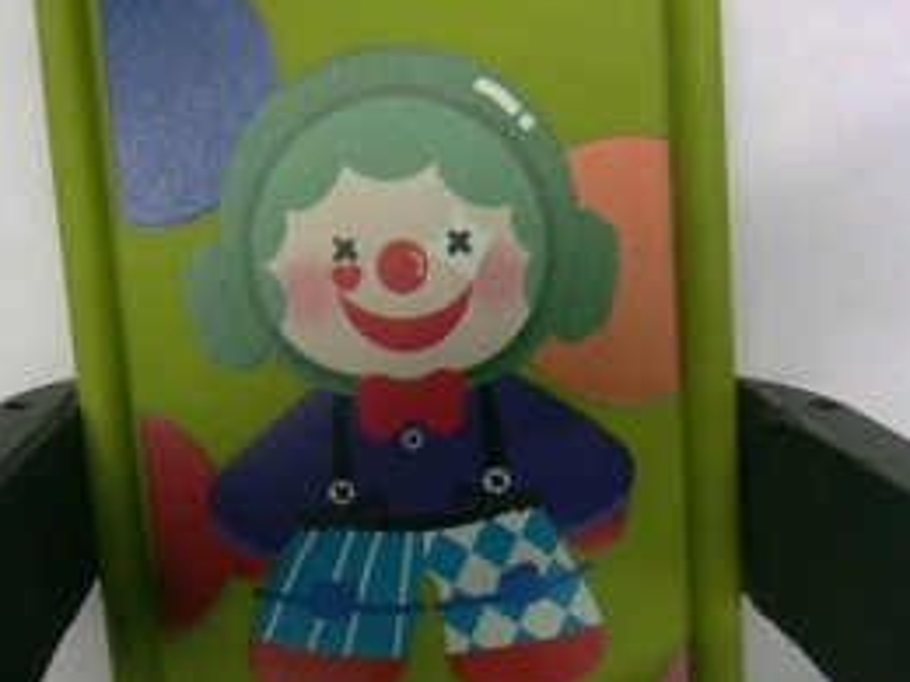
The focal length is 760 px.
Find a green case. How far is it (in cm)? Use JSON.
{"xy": [386, 131], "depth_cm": 7.7}
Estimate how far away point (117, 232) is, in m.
0.080
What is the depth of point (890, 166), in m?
0.099
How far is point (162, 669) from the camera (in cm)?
8.4
